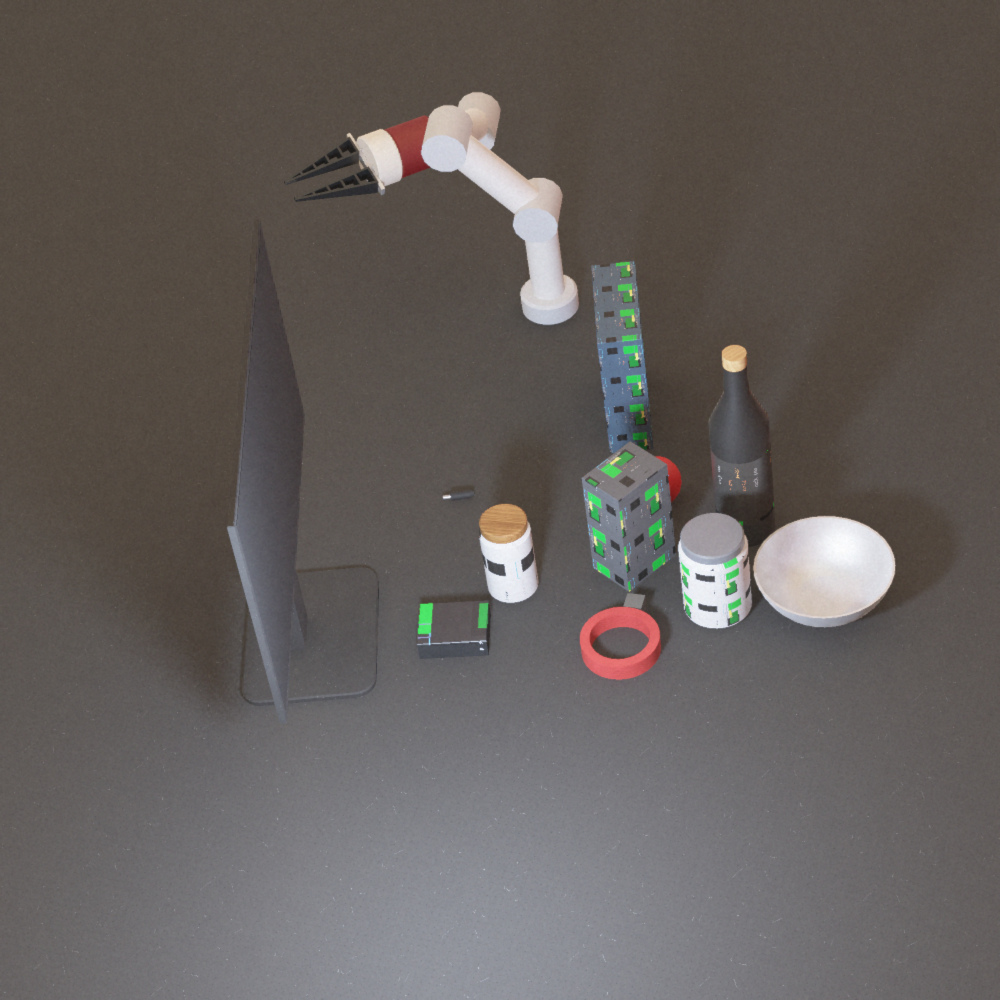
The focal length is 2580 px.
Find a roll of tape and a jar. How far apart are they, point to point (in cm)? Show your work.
Roll of tape: at (620, 665), depth ≈ 316.8 cm
Jar: at (508, 553), depth ≈ 322.7 cm
Offset across the image ≈ 19.4 cm
Depth offset = 322.7 − 316.8 = 5.9 cm
Distance = √(offset across the image² + depth offset²) = √(19.4² + 5.9²) = 20.3 cm
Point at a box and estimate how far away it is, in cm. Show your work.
Location: (454, 629)
Opposite edges: (418, 631), (489, 627)
Span in the image = √((489 − 418)² + (631 − 627)²) = 71 px
Physical span ≈ 9.0 cm
Distance from the camera = focal length × physical span / span in the image = 2580 × 9.0 / 71 = 327.0 cm
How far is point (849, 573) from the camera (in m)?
3.257
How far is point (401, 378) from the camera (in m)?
3.630
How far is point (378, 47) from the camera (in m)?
4.217
